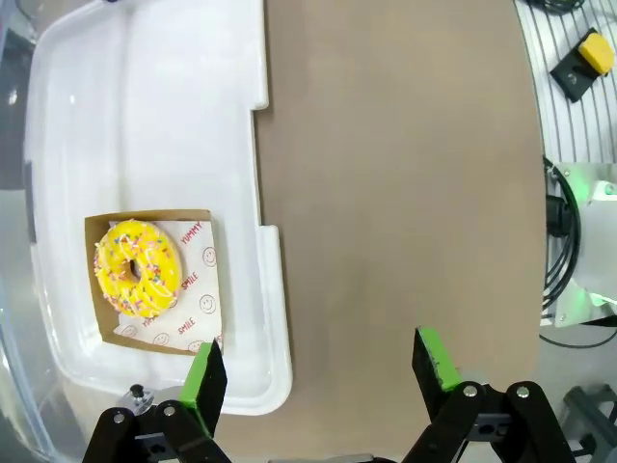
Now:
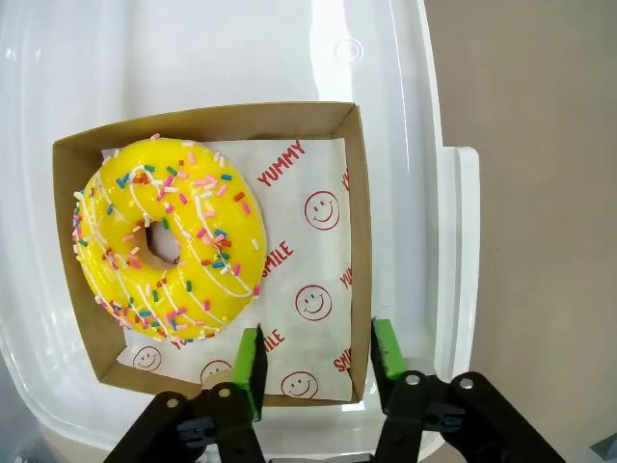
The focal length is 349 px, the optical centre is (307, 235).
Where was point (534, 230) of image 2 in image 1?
[340, 269]
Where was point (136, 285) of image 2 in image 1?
[122, 288]
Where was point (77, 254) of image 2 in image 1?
[96, 272]
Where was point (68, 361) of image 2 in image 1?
[87, 337]
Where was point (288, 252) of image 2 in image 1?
[196, 277]
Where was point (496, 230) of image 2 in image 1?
[311, 268]
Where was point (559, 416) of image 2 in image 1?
[404, 409]
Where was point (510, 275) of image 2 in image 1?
[325, 296]
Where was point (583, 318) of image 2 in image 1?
[401, 332]
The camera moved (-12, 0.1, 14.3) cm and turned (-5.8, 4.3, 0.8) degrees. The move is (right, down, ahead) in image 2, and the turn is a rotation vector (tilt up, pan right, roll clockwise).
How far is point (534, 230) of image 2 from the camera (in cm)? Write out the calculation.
Same point in image 1: (340, 269)
Lens distortion: too large to triangulate
Estimated depth ≈ 16.5 cm
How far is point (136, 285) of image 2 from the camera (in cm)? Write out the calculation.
Same point in image 1: (122, 288)
Lens distortion: too large to triangulate
Estimated depth ≈ 14.0 cm
